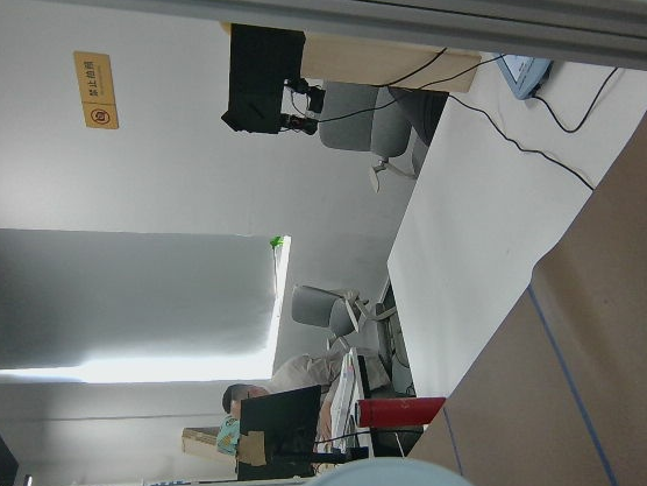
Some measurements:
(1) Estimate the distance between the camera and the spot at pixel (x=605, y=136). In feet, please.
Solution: About 2.6 feet.
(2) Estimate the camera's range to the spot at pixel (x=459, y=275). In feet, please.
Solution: About 4.1 feet.
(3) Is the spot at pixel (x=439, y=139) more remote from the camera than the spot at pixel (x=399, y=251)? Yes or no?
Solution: No.
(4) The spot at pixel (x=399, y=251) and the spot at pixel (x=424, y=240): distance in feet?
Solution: About 0.7 feet.
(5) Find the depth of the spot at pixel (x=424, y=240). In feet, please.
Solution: About 4.9 feet.
